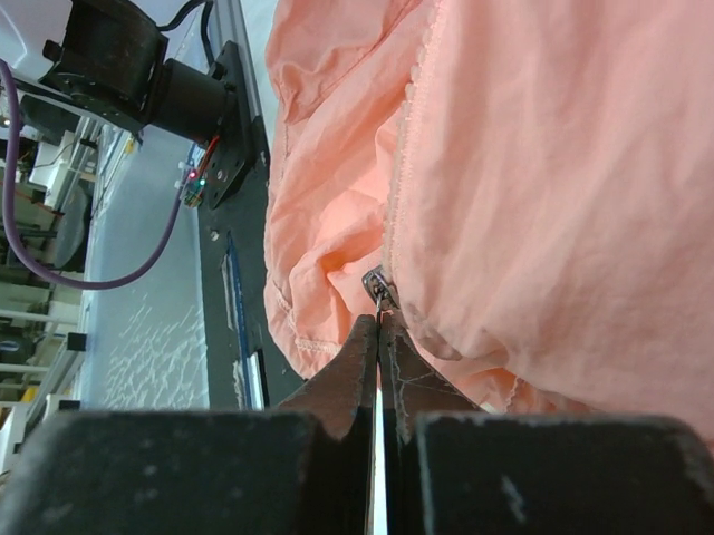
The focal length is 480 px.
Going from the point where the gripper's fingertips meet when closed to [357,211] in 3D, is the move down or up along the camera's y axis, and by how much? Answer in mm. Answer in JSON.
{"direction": "up", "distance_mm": 49}

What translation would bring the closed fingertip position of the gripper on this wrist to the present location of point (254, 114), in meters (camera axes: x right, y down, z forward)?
(-0.097, -0.154, 0.286)

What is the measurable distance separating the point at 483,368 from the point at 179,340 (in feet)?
1.140

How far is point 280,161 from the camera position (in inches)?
14.44

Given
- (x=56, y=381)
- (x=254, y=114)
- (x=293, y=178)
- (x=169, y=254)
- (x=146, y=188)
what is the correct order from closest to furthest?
(x=293, y=178) → (x=254, y=114) → (x=169, y=254) → (x=146, y=188) → (x=56, y=381)

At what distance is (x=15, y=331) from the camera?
412.3 centimetres

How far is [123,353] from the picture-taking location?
0.576 meters

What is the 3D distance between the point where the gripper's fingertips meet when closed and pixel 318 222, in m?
0.160

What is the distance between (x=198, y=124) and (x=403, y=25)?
273mm

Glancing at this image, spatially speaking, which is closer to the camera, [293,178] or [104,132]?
[293,178]

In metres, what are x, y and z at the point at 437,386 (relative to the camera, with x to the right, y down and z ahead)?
(0.015, 0.022, 0.088)

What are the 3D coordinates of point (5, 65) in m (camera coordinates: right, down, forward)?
(-0.259, -0.149, 0.369)

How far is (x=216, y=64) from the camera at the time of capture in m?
0.500

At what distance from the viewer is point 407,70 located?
230 millimetres

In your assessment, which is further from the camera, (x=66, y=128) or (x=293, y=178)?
(x=66, y=128)

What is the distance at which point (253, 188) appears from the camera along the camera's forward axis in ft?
1.296

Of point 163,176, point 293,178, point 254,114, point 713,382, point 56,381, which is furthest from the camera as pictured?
point 56,381

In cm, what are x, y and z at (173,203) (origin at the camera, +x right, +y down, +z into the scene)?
(-20.8, -7.3, 56.2)

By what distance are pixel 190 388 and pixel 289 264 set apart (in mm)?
167

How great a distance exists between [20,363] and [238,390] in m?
4.621

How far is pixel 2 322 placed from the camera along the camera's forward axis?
4.106 metres

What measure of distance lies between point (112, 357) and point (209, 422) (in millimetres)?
649

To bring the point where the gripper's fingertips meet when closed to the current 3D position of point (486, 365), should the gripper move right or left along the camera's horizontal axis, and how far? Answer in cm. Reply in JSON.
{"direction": "right", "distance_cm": 3.6}

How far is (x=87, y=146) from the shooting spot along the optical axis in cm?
124.5

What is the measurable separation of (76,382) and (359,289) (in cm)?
67.9

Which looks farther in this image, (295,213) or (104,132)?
(104,132)

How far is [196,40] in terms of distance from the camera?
0.639m
